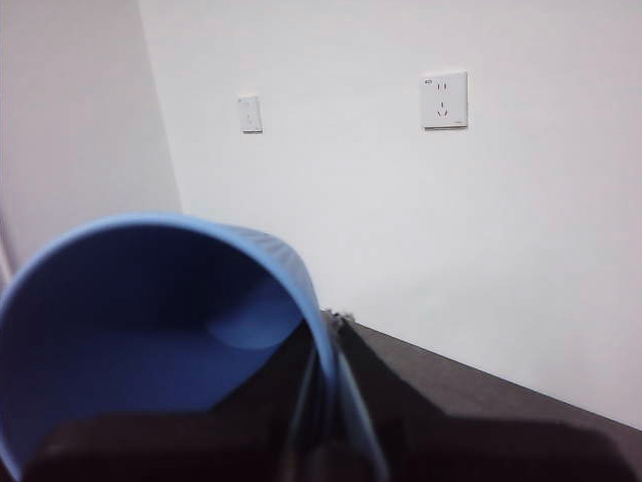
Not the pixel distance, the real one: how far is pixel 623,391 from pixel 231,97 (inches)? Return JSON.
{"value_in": 38.4}
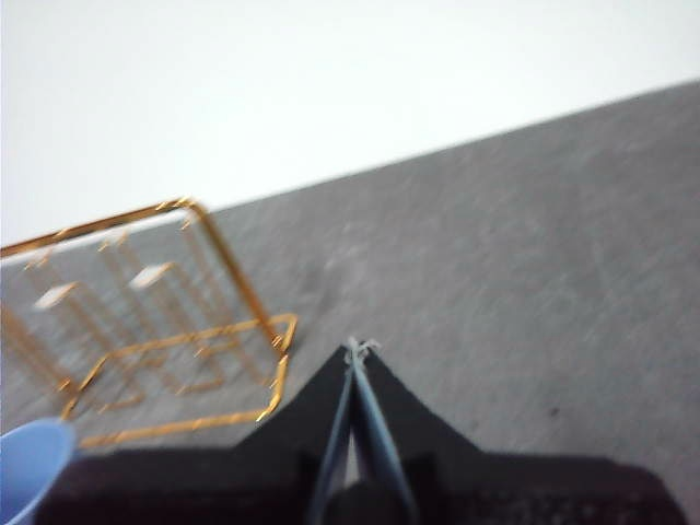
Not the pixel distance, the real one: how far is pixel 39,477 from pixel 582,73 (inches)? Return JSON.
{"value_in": 30.4}
